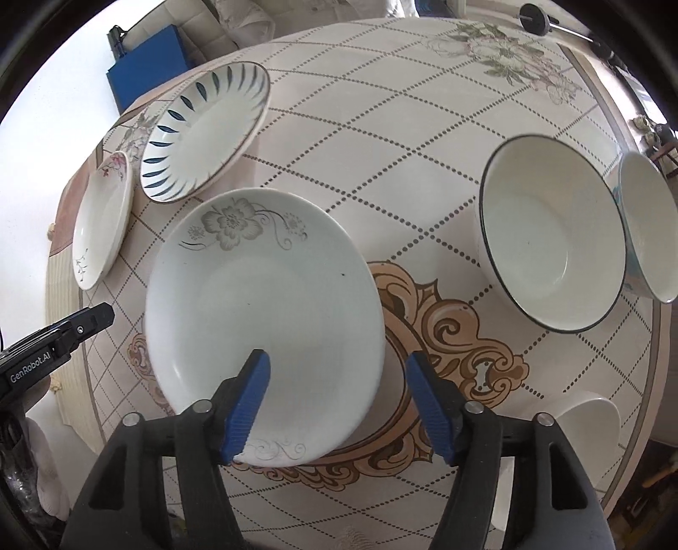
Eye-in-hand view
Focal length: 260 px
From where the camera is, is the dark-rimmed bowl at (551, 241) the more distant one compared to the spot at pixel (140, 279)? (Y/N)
N
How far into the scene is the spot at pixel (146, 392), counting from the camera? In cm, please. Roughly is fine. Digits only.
24
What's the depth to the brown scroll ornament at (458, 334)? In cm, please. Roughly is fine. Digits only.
17
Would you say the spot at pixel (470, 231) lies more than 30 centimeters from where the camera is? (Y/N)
N
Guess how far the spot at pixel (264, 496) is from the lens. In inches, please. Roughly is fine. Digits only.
8
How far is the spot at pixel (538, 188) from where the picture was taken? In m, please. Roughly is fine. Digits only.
0.15
